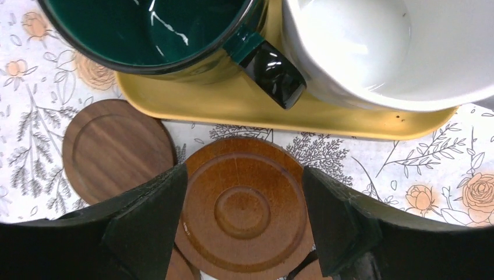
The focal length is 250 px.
How far is it from the fingertips to the coaster at (245, 210)? 4.4 cm, roughly.
